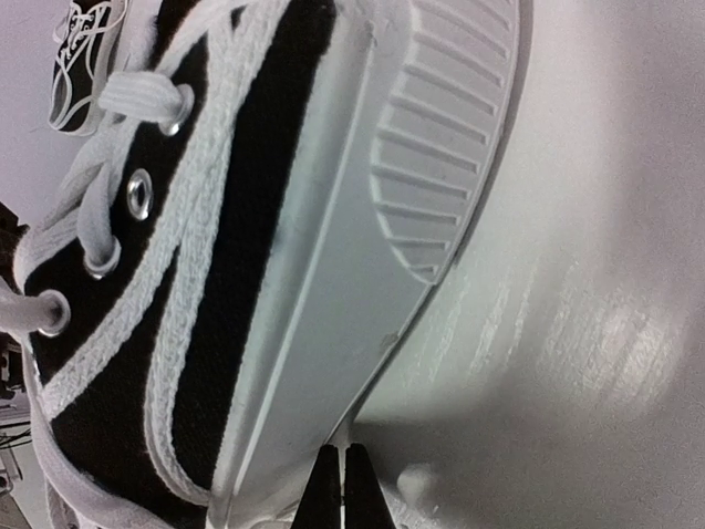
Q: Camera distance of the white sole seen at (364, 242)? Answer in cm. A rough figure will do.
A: 6 cm
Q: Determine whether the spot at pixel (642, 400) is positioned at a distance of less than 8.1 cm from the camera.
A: Yes
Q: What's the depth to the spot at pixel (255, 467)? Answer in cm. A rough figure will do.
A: 7 cm
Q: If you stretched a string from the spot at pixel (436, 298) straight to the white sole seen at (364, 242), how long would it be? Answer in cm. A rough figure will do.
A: 2 cm
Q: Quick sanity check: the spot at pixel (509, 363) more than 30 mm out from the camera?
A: Yes
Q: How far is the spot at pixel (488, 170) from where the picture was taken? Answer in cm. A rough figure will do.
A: 6 cm
